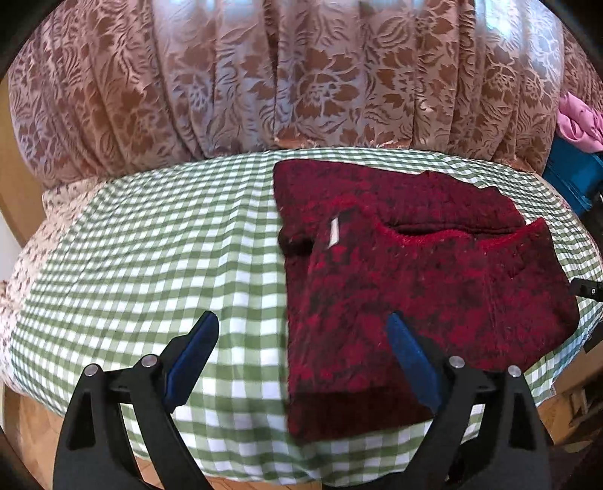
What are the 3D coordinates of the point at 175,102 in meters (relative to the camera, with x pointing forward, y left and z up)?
(0.372, 0.274, 0.328)

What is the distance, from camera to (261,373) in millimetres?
167

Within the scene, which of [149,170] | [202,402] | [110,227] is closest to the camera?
[202,402]

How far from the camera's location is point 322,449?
5.42 inches

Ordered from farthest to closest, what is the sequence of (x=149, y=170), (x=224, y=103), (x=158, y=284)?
1. (x=149, y=170)
2. (x=224, y=103)
3. (x=158, y=284)

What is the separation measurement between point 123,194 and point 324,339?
552mm

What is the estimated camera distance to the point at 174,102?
1.217ft

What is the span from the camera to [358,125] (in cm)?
50.1

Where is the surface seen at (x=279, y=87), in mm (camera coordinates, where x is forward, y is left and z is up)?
(399, 46, 348)

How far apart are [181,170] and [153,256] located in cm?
26.8

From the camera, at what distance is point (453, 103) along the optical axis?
0.364m

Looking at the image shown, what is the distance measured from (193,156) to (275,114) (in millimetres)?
232

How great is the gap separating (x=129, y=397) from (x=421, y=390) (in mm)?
104

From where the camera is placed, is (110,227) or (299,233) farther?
(110,227)

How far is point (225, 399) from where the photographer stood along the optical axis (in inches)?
5.98

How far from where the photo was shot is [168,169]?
18.84 inches

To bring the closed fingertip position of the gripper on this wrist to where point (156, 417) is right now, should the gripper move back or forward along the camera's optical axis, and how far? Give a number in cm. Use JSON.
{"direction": "back", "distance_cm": 8.8}

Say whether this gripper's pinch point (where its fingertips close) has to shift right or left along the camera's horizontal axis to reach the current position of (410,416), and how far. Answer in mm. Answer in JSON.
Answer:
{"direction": "right", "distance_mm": 73}

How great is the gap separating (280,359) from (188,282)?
0.137 m

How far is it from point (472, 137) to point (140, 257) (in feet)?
2.847

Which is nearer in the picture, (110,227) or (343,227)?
(343,227)

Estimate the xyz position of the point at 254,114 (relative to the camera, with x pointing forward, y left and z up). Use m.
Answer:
(0.448, 0.105, 0.310)

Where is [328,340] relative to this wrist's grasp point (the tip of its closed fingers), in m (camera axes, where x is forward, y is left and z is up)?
(0.005, -0.017, -0.019)

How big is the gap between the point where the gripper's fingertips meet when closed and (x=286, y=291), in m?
0.095

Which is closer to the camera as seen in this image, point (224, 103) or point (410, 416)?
point (410, 416)

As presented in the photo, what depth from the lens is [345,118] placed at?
48.9 cm

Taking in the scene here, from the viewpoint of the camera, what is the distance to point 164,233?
0.318m
